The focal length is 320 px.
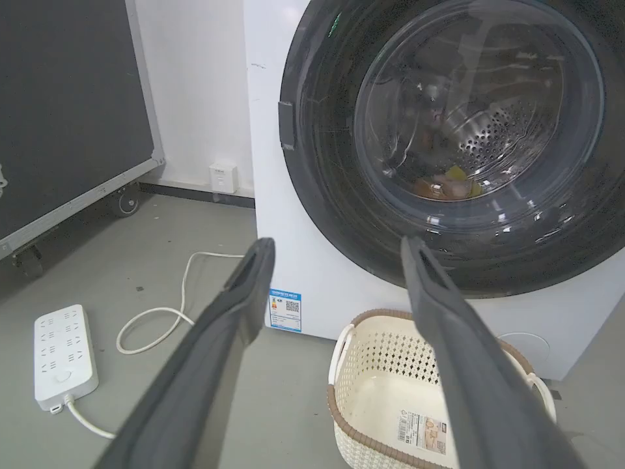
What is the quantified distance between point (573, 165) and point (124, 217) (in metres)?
1.316

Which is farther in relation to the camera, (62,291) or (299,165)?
(62,291)

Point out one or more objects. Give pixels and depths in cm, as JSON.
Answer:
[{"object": "door", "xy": [319, 195], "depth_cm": 47.5}, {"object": "machine", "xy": [267, 98], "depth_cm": 45.2}, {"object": "black wheeled flight case", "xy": [26, 98], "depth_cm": 73.6}]

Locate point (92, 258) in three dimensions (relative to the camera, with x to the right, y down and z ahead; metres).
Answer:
(-0.651, 0.071, 1.003)

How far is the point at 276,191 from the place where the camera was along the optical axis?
528 millimetres

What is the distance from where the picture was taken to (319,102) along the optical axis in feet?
1.366

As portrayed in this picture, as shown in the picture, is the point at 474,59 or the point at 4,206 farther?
the point at 4,206

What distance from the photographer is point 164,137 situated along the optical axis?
1218 millimetres

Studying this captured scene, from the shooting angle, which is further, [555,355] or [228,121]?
[228,121]

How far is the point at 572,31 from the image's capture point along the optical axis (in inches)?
12.21

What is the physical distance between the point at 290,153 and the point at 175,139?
921 millimetres

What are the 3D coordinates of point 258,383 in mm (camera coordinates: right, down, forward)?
(-102, 288, 635)

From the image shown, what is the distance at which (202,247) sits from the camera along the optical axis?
3.429 feet

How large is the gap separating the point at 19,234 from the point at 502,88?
1.029m

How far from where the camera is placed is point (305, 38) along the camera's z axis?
37.5 cm

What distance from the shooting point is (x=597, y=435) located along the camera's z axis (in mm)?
521

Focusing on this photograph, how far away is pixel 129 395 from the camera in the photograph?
62.4 cm

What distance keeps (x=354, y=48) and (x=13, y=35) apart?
76.5 centimetres
